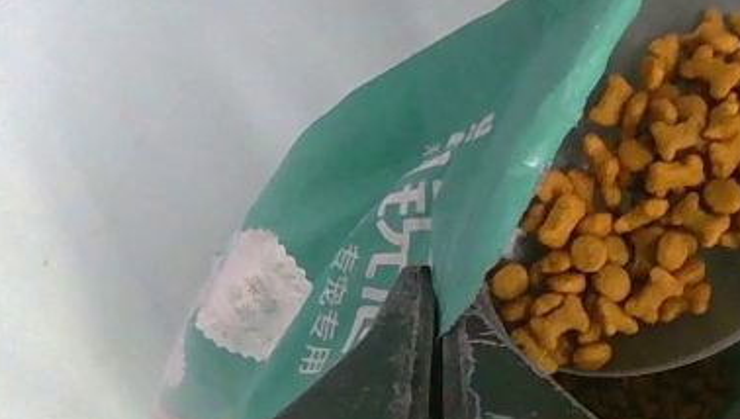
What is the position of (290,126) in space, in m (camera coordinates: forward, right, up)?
(0.493, -0.044, 0.048)

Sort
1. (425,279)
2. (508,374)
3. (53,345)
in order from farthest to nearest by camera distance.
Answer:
(53,345) → (425,279) → (508,374)

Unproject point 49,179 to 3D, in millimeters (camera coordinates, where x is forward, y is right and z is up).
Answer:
(545, -197, 19)

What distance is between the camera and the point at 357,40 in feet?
1.58

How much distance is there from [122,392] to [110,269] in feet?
0.24

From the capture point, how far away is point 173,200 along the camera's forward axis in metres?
0.52

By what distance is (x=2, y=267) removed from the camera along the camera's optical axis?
553 millimetres

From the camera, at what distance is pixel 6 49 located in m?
0.56

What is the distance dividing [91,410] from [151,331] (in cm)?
6.3

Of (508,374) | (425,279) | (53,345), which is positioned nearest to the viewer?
(508,374)

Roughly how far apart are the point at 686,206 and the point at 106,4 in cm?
46.7

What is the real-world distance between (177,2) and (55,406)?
0.842ft

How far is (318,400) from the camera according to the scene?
0.09m

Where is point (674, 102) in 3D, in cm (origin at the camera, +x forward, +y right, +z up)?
(14.7, 5.5, 1.9)

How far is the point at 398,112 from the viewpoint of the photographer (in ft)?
0.60

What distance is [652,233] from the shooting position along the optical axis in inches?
5.85

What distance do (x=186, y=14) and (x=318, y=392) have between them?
1.515 ft

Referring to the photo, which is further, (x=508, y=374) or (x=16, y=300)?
(x=16, y=300)

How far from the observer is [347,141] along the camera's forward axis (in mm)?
193

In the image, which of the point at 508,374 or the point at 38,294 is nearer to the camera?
the point at 508,374

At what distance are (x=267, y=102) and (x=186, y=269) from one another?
0.11 meters

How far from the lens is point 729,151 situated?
14.3 cm

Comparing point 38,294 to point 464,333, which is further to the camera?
point 38,294
